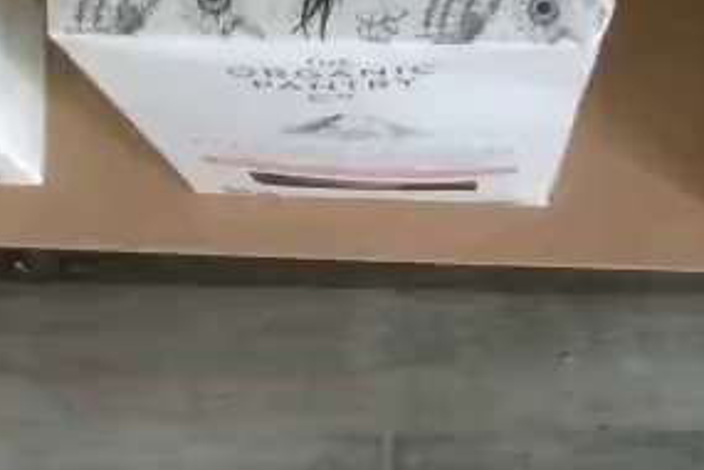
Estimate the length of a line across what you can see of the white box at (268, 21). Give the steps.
Real size ≈ 12.0 cm
Endpoints: (50, 21), (608, 21)
Apparent size = 608 - 50 = 558 px
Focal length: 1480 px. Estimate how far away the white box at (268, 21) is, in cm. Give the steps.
Depth = focal length · real size / apparent size = 1480 · 12.0 / 558 = 31.8 cm
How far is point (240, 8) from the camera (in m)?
0.32
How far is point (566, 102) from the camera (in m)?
0.37
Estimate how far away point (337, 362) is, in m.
0.57
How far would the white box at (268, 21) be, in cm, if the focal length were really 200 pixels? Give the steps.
Depth = focal length · real size / apparent size = 200 · 12.0 / 558 = 4.3 cm
